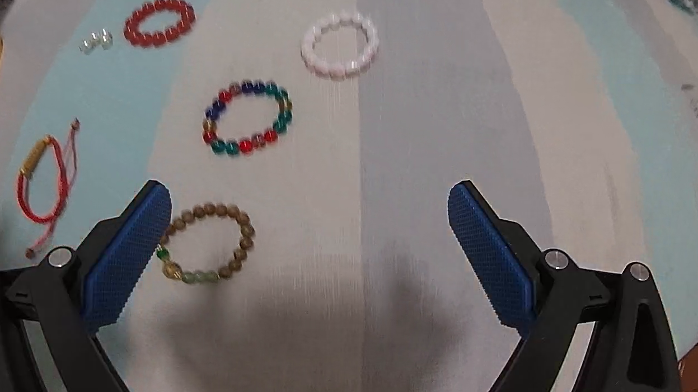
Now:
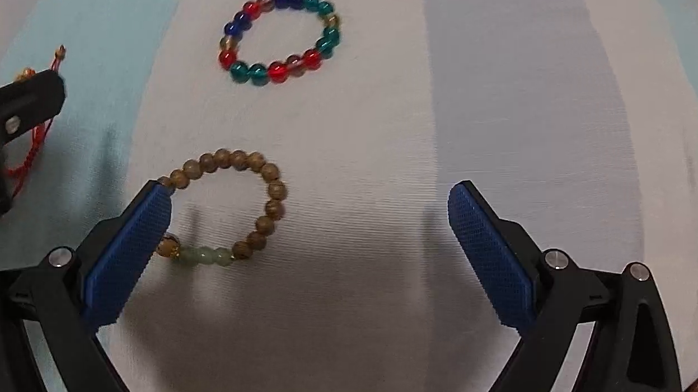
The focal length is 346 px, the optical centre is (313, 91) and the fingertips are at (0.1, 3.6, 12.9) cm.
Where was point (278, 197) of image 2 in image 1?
[249, 236]
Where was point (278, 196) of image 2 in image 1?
[248, 235]
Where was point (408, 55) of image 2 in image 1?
[344, 130]
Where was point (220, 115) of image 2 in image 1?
[205, 179]
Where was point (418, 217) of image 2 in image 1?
[350, 253]
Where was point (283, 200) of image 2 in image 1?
[252, 238]
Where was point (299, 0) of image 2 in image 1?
[261, 88]
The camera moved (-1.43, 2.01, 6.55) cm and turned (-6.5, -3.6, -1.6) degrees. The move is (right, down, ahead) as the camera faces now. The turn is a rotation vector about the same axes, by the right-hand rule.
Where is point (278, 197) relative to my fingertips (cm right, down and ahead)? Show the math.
Match in image 1: (249, 236)
Lens distortion: small
Corrected for the turn = (249, 236) rotated by (6.5, 3.6, 1.6) degrees = (270, 189)
Parallax in x = 270 − 278 = -8 px, too small to triangulate
Estimated depth ≈ 14.3 cm
Right of the camera ≈ -1.5 cm
Down from the camera ≈ 4.6 cm
Offset = (right, down, depth) − fingertips = (-1.5, 4.6, 14.3) − (0.1, 3.6, 12.9) = (-1.6, 1.0, 1.4) cm
Between the fingers? maybe
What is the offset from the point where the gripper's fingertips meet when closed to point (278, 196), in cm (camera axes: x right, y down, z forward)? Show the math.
Match in image 1: (248, 235)
Lens distortion: small
Corrected for the turn = (248, 235) rotated by (6.5, 3.6, 1.6) degrees = (269, 188)
Parallax in x = 269 − 278 = -9 px, too small to triangulate
Estimated depth ≈ 14.3 cm
Right of the camera ≈ -1.5 cm
Down from the camera ≈ 4.5 cm
Offset = (right, down, depth) − fingertips = (-1.5, 4.5, 14.3) − (0.1, 3.6, 12.9) = (-1.6, 0.9, 1.4) cm
Between the fingers? maybe
